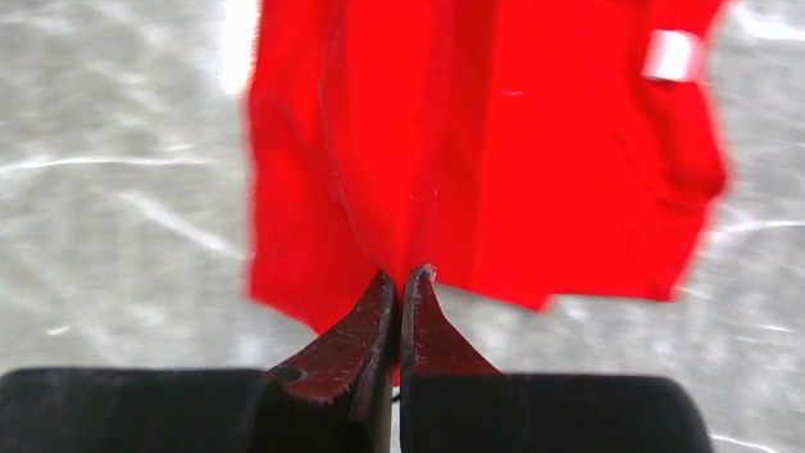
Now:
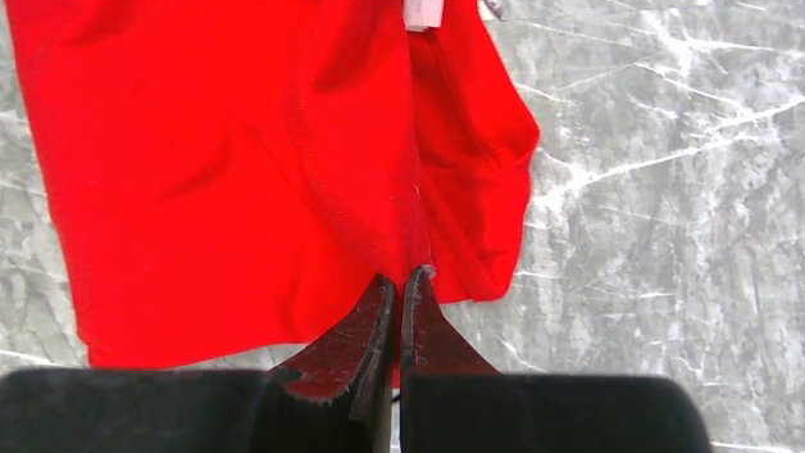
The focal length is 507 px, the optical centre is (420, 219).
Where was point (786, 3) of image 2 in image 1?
out of view
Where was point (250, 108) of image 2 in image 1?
[519, 113]
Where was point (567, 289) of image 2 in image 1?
[713, 309]
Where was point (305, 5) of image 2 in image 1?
[578, 44]
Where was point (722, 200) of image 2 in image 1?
out of view
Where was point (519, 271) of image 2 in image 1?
[683, 288]
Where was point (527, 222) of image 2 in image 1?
[698, 250]
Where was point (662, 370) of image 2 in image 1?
[773, 392]
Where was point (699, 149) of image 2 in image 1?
out of view
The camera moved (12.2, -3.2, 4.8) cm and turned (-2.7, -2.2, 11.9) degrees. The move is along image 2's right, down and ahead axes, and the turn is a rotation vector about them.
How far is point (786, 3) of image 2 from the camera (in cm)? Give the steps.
In image 1: out of view, so can't triangulate
Depth ≈ 23.6 cm
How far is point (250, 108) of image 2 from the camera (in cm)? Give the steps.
In image 1: (519, 113)
Lens distortion: small
With the camera's turn undone = (519, 113) rotated by (2.7, 2.2, -11.9) degrees = (513, 66)
Parallax in x = 513 - 250 = 263 px
Pixels from centre = 513 - 420 = 93 px
Depth = (focal length · move right - pixels from centre · move ahead) / parallax = (507 · 12.2 - 93 · 4.8) / 263 = (6185.4 - 446.4) / 263 = 5739 / 263 = 21.8 cm
